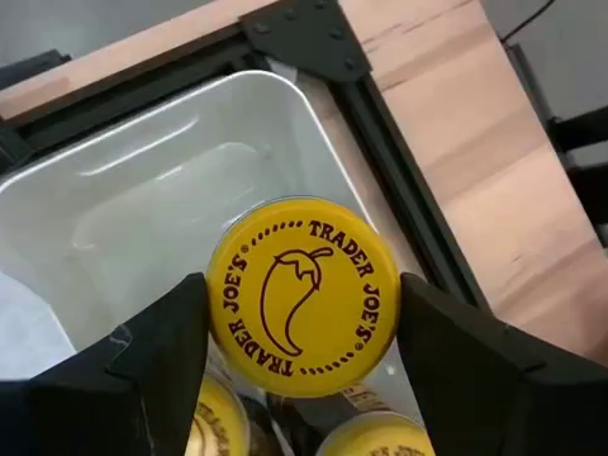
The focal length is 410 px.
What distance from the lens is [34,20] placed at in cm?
96.8

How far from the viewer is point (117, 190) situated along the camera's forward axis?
0.22m

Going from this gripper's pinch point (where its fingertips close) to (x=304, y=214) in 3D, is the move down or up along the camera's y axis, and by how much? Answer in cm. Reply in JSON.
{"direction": "up", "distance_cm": 2.1}

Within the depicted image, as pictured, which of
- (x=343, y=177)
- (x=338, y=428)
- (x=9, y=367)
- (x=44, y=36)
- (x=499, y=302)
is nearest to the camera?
(x=338, y=428)

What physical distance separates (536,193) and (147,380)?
30.4 centimetres

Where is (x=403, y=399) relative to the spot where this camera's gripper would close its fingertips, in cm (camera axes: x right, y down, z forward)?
(5.9, 8.7, 14.9)

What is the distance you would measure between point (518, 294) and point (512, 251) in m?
0.03

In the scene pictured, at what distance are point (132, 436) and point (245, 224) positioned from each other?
0.176 feet

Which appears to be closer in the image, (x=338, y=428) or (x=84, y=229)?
(x=338, y=428)

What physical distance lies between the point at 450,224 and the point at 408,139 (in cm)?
6.2

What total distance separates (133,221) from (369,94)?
6.19 inches

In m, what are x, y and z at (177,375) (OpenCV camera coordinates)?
(-0.023, 0.027, 0.073)

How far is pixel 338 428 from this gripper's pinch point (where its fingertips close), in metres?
0.07

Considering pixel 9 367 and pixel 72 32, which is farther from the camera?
pixel 72 32

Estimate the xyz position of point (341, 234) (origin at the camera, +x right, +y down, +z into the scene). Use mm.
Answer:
(9, 2, 99)

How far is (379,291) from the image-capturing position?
0.326 ft

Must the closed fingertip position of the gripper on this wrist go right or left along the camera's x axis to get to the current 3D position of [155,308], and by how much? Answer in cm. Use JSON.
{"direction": "left", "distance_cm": 3.1}

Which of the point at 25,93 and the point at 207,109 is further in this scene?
the point at 25,93

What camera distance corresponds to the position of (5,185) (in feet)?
0.47

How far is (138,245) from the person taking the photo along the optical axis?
0.23 meters

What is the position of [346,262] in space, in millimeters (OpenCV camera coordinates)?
(10, 8, 99)

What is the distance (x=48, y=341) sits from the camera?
0.22 m

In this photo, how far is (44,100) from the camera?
0.711 feet

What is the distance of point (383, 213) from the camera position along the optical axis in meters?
0.26

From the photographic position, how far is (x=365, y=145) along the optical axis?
0.849ft

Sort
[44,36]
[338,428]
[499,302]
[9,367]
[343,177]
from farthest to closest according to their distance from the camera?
1. [44,36]
2. [499,302]
3. [9,367]
4. [343,177]
5. [338,428]
